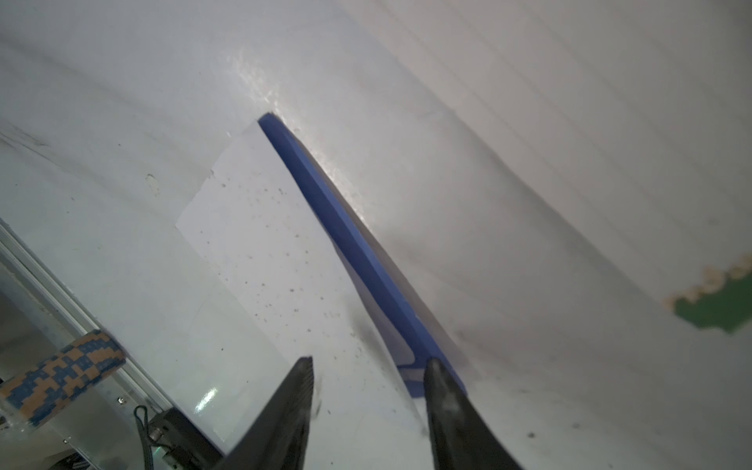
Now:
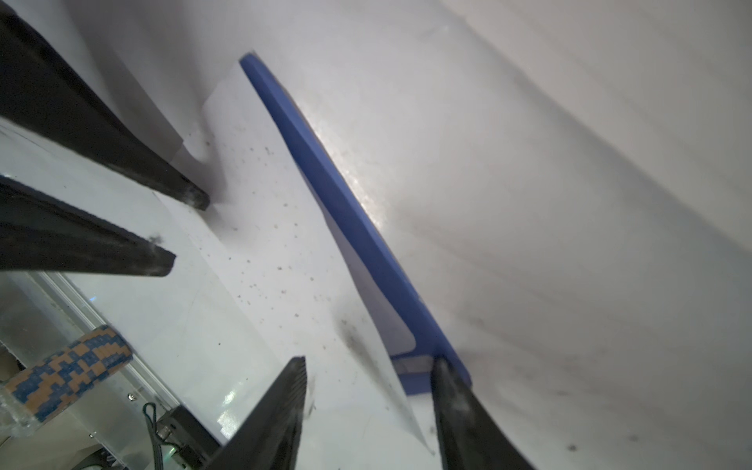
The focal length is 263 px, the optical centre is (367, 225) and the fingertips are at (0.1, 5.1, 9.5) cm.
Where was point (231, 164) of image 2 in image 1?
[246, 202]
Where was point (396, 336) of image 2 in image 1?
[398, 350]
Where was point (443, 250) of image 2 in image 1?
[432, 275]
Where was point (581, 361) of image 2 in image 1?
[538, 366]
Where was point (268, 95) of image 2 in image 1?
[284, 146]
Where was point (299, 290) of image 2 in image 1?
[309, 307]
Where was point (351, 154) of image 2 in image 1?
[359, 196]
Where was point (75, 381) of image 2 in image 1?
[69, 385]
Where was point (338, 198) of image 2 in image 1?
[344, 231]
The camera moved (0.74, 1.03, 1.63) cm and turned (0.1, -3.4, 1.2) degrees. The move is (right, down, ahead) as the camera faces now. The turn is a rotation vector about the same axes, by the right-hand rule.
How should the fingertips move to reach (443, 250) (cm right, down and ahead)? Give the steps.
Same point in image 1: (432, 275)
Lens distortion: small, but non-square pixels can throw off triangulation
Depth by eye ≈ 8.0 cm
Right of the camera = (x - centre x) · depth / focal length = (443 - 367) · 8.0 / 263 = 2.3 cm
Down from the camera = (y - centre y) · depth / focal length = (250 - 225) · 8.0 / 263 = 0.8 cm
Offset = (right, down, depth) - fingertips = (2.3, 0.8, 8.0) - (0.1, 5.1, 9.5) = (2.2, -4.3, -1.5) cm
Between the fingers? no
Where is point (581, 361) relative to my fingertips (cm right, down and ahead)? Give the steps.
Same point in image 1: (538, 366)
Lens distortion: small
With the camera's turn undone = (538, 366) rotated by (-0.1, 3.4, -1.2) degrees = (564, 369)
Shift in x = 564 - 581 = -17 px
Pixels from centre = 564 - 367 = 197 px
Depth = (focal length · move right - pixels from centre · move ahead) / shift = (263 · 0.74 - 197 · 1.63) / (-17) = (194.62 - 321.11) / (-17) = -126.49 / (-17) = 7.4 cm
Right of the camera ≈ 6.1 cm
Down from the camera ≈ 3.6 cm
Offset = (right, down, depth) - fingertips = (6.1, 3.6, 7.4) - (0.1, 5.1, 9.5) = (6.0, -1.5, -2.1) cm
Between the fingers? no
